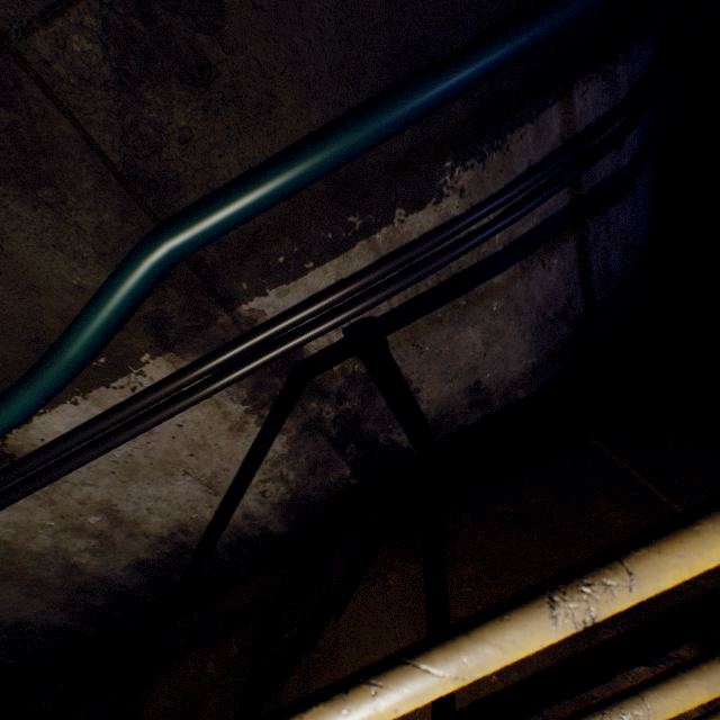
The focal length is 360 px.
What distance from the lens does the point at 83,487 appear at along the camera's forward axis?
1.85 m

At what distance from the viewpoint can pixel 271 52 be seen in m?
1.13

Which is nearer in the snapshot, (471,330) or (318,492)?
(471,330)

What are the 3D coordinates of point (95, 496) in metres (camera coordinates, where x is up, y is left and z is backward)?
(-0.72, 1.39, -1.89)

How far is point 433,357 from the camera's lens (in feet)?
6.15

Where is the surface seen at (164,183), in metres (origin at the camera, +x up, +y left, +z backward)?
(0.61, 0.68, -1.25)

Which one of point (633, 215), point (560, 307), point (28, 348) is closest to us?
point (28, 348)

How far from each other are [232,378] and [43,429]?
914 mm

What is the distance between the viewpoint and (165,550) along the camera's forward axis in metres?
2.19

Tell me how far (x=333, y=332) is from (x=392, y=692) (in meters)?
1.42

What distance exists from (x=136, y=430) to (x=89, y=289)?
2.09ft

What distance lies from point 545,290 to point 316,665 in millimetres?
2171

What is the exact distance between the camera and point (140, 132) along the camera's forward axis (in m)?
1.16

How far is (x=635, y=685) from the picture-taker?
2.06 ft

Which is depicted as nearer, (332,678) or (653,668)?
(653,668)

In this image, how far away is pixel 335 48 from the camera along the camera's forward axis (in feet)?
3.81

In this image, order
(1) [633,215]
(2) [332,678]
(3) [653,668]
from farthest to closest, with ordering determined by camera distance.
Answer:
(1) [633,215] > (2) [332,678] > (3) [653,668]

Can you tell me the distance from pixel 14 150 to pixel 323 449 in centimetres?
171

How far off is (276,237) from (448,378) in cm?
114

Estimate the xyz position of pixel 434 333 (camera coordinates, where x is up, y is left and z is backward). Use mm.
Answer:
(133, -376, -1808)

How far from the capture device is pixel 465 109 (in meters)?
1.34

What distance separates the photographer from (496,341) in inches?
75.0

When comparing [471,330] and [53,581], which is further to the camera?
[53,581]
